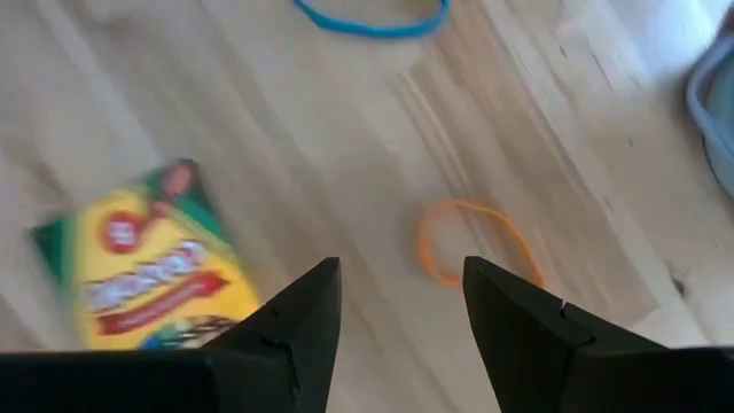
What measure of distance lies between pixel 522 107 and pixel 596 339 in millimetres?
152

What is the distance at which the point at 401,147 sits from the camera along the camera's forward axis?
0.182 m

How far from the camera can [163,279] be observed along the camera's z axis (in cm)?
15.9

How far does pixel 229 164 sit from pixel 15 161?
9.4 centimetres

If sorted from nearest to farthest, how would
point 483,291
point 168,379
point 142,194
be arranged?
1. point 168,379
2. point 483,291
3. point 142,194

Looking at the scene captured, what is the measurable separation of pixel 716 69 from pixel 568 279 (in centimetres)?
13.4

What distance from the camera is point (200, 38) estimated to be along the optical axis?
171 millimetres

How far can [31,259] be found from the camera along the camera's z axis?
0.541 ft

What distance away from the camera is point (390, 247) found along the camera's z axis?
18.3 cm

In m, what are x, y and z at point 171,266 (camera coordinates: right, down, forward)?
(-0.088, 0.027, 0.159)

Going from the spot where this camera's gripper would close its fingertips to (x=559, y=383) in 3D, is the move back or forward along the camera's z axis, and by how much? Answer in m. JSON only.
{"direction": "back", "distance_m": 0.048}

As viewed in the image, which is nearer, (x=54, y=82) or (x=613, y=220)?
(x=54, y=82)

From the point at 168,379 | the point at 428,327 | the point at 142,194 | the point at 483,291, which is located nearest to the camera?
the point at 168,379

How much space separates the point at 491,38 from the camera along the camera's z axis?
0.185 m

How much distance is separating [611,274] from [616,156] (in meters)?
0.063

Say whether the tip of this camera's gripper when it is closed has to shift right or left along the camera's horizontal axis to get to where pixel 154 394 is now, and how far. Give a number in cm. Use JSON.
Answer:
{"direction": "left", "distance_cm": 3.2}

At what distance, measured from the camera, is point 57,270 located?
0.515 ft

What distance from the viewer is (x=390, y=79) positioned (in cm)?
18.1

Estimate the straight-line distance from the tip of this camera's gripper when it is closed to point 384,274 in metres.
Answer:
0.076

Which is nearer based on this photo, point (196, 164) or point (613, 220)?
point (196, 164)

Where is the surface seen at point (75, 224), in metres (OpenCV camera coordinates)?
(-0.130, 0.008, 0.158)

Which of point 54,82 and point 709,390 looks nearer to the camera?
point 709,390

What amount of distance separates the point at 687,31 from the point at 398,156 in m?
0.172

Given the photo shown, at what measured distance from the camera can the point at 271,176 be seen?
17.6 centimetres

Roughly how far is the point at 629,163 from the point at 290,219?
0.589 ft

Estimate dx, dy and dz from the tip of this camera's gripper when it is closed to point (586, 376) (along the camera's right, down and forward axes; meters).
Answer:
(0.021, 0.007, -0.054)

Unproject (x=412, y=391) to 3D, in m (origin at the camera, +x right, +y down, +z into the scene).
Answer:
(0.019, 0.095, 0.186)
